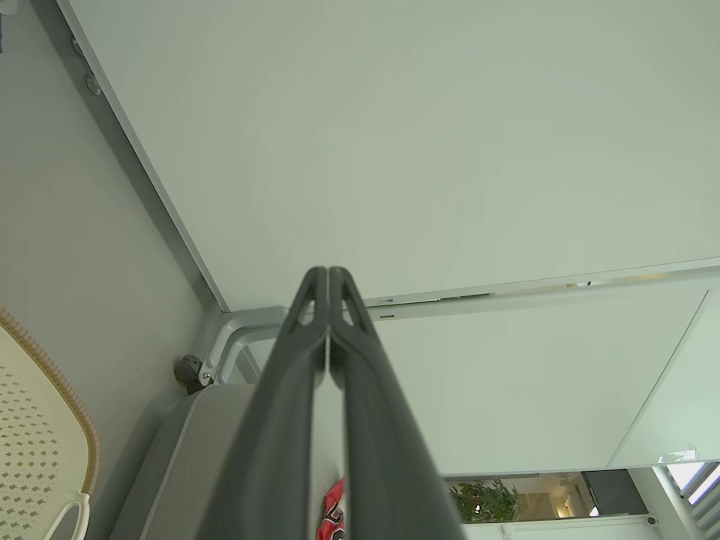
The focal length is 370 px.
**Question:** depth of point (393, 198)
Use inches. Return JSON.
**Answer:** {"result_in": 28.9}

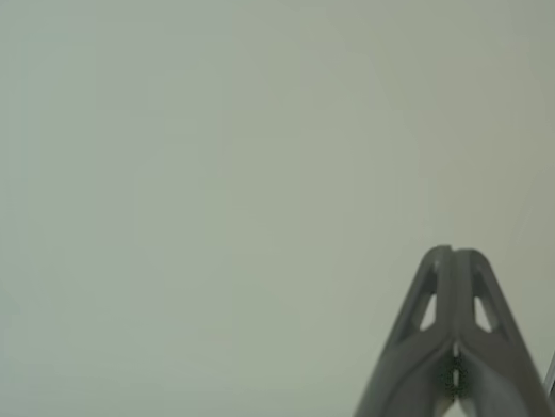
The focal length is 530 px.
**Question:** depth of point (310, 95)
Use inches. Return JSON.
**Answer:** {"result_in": 28.9}

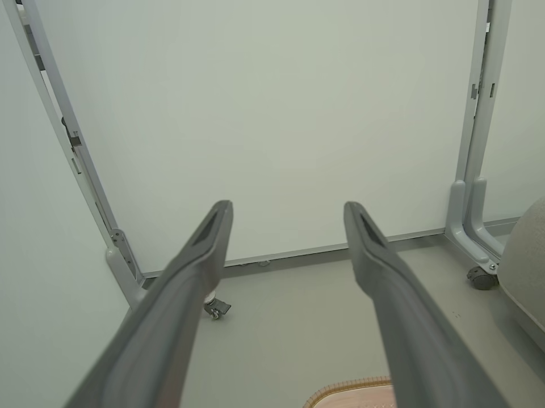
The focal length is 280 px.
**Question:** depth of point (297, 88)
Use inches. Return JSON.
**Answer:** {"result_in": 25.1}

